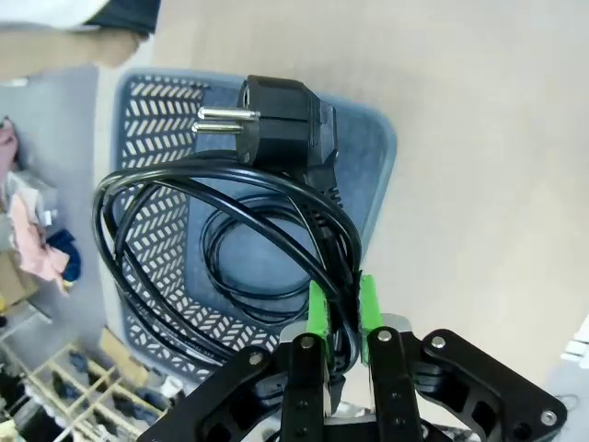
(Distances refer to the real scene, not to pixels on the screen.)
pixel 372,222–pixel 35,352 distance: 4.465 m
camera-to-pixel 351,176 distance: 0.323 m
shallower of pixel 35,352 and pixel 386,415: Pixel 386,415
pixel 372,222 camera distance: 0.212 m
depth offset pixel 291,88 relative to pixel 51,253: -1.717 m
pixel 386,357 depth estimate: 0.095 m
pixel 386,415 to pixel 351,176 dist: 0.271 m
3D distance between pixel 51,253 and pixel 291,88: 2.391 m
